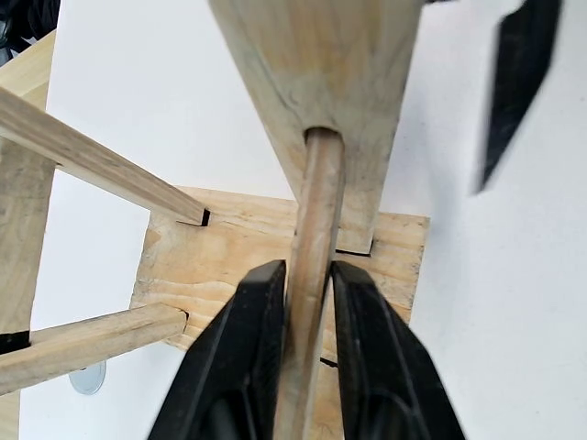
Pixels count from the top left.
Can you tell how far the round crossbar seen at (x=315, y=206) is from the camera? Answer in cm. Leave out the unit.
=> 8.4
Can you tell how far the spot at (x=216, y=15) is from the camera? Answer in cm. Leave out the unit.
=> 5.7
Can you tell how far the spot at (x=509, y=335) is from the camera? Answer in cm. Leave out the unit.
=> 16.0
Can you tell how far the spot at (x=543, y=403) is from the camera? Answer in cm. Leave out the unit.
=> 15.0
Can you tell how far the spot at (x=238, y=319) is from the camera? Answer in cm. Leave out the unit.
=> 6.5
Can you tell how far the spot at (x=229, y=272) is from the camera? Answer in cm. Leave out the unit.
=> 19.3
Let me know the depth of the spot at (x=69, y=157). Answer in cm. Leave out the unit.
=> 12.8
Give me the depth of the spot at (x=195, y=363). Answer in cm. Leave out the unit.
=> 6.0
